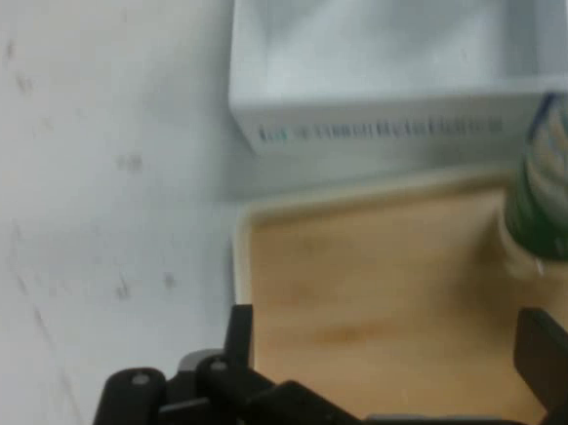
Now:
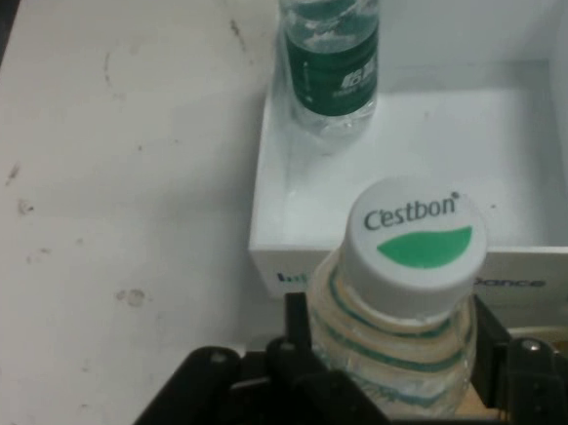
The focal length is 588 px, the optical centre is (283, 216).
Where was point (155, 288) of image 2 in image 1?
[150, 152]
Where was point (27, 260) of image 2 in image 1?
[31, 133]
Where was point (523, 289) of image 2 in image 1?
[484, 130]
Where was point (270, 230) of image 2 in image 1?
[253, 90]
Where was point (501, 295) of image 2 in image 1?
[464, 138]
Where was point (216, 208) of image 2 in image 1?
[201, 74]
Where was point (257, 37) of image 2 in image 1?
out of view
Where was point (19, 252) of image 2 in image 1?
[22, 126]
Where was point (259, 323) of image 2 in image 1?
[246, 178]
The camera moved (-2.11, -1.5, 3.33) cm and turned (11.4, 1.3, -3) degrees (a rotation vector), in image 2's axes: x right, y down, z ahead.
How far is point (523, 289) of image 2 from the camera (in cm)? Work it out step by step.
Match in image 1: (484, 130)
Lens distortion: small
Corrected for the turn = (484, 130) rotated by (-11.4, -1.3, 3) degrees = (469, 258)
Disparity in x = 469 - 523 = -54 px
Pixels from centre = 469 - 283 = 186 px
Depth = (focal length · move right - pixels from centre · move ahead) / disparity = (588 · (-2.11) - 186 · 3.33) / (-54) = (-1240.68 - 619.38) / (-54) = -1860.06 / (-54) = 34.4 cm
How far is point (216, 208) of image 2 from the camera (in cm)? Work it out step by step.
Match in image 1: (201, 74)
Lens distortion: small
Corrected for the turn = (201, 74) rotated by (-11.4, -1.3, 3) degrees = (194, 189)
Disparity in x = 194 - 216 = -22 px
Pixels from centre = 194 - 283 = -89 px
Depth = (focal length · move right - pixels from centre · move ahead) / disparity = (588 · (-2.11) - (-89) · 3.33) / (-22) = (-1240.68 - (-296.37)) / (-22) = -944.31 / (-22) = 42.9 cm
